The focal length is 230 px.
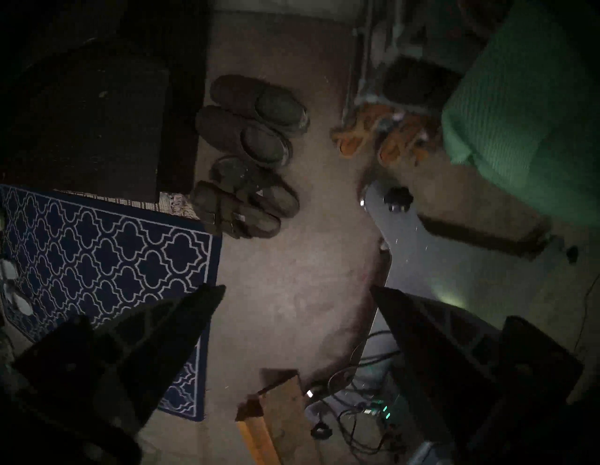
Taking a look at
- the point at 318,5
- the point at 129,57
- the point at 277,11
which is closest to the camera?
the point at 129,57

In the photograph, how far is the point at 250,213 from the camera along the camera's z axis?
1.900 ft

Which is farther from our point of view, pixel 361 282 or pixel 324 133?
pixel 361 282

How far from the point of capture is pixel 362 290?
2.206 feet

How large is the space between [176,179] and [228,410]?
31.47 inches

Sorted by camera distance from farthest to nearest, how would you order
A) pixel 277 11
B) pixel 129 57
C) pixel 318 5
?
pixel 277 11 > pixel 318 5 > pixel 129 57

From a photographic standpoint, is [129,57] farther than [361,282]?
No

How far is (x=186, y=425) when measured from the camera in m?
0.751

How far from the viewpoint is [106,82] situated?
393 mm

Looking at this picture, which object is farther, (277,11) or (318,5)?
(277,11)

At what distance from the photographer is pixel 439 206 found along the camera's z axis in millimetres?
630

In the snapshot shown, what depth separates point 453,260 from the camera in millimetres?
559

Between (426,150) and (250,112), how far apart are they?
444mm

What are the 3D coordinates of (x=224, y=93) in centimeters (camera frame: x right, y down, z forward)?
(-18.3, -34.2, 53.0)

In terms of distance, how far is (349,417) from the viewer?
2.106 ft

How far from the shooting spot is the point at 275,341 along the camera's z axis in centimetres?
69.3

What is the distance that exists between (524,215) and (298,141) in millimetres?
775

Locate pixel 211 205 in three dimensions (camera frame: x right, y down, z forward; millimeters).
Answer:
(-222, -66, 569)

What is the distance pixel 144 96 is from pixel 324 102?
1.398ft

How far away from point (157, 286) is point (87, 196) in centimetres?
35.8

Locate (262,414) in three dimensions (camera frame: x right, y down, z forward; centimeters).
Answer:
(-11.4, 58.6, 65.5)

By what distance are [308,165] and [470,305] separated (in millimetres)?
601

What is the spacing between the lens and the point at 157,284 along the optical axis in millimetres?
646
